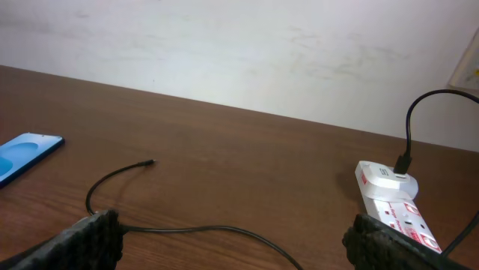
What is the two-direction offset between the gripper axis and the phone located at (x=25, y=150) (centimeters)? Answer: 33.4 to the left, 10.9 down
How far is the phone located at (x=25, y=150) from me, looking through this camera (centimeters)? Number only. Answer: 37.8
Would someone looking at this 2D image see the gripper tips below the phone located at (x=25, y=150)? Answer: yes
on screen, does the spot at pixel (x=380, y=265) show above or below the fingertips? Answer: below
